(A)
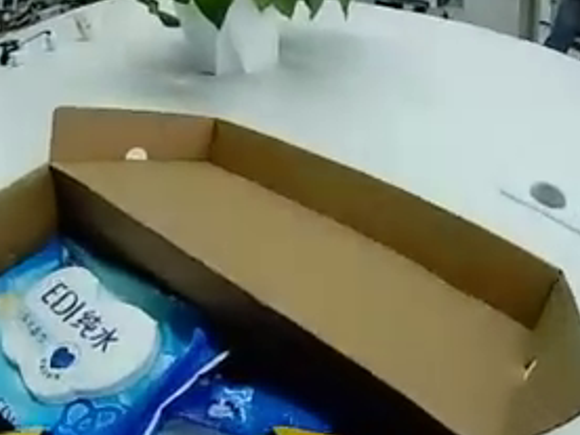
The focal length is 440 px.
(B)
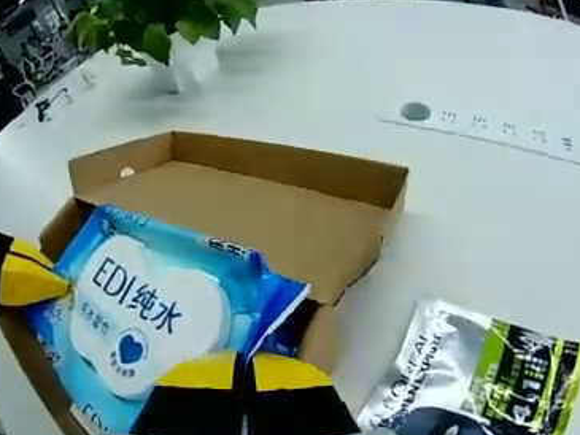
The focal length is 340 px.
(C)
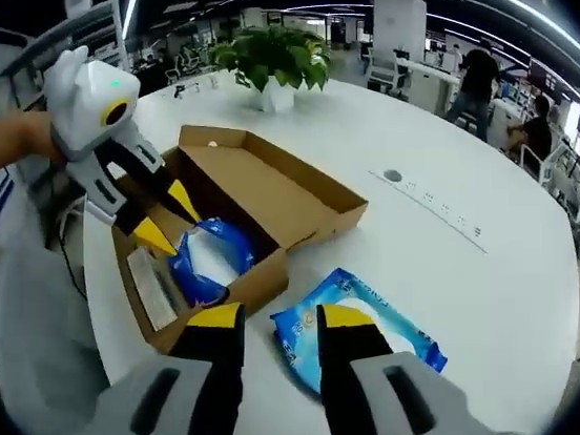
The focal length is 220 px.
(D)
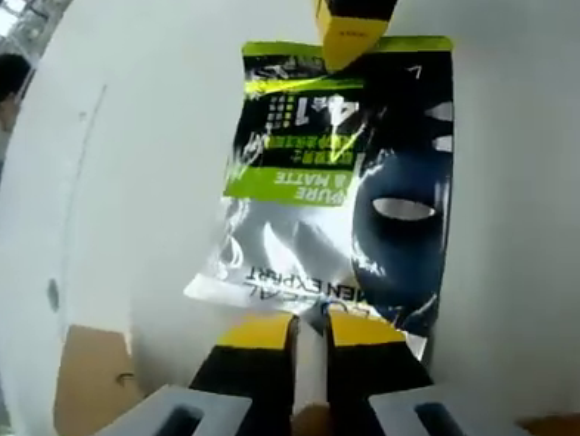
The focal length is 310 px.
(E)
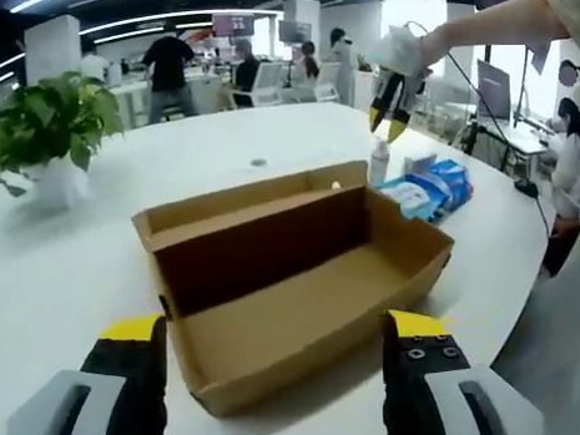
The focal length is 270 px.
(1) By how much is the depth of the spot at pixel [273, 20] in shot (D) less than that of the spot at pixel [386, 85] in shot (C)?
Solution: 2408 mm.
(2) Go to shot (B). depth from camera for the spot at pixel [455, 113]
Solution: 382 mm.
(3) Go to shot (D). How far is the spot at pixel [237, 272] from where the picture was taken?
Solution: 165 mm.
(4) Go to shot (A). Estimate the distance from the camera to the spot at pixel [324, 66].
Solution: 631 mm.
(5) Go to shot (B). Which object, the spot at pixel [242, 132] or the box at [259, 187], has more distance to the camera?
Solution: The spot at pixel [242, 132].
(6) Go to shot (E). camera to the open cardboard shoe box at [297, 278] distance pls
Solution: 330 mm.
